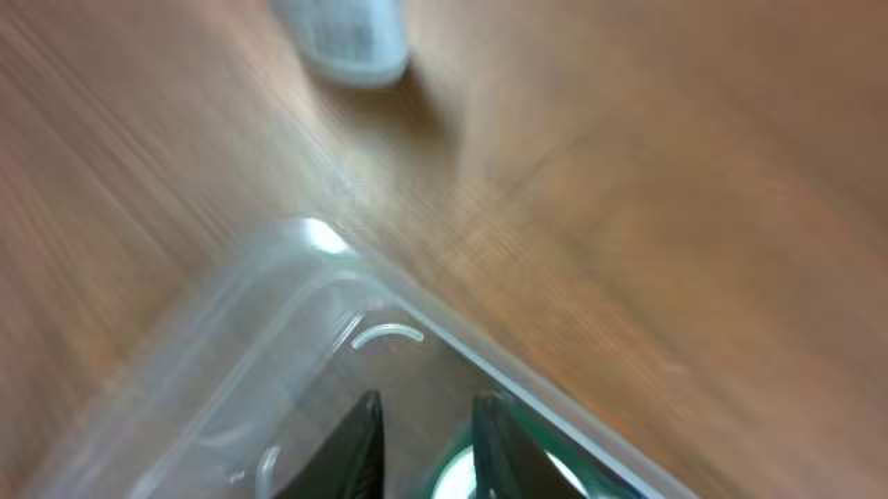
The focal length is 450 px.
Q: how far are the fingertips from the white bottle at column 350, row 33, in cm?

15.9 centimeters

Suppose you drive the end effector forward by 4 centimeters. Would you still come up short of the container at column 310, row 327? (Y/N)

Y

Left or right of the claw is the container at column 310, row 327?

left

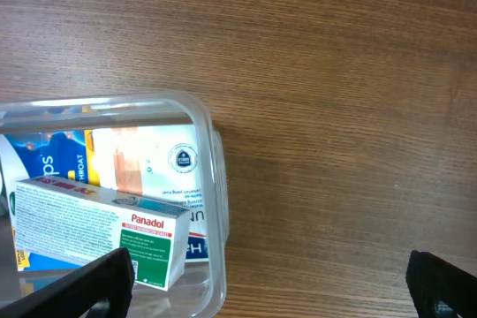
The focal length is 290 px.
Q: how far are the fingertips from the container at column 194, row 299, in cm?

11.0 centimeters

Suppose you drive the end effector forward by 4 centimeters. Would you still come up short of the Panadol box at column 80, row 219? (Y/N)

Y

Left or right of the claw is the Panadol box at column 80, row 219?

left

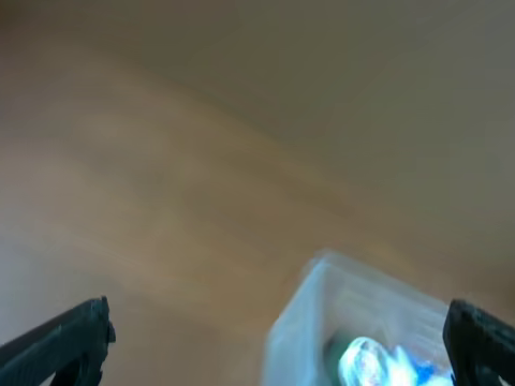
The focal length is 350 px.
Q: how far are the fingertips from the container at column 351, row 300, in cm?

34.5 centimeters

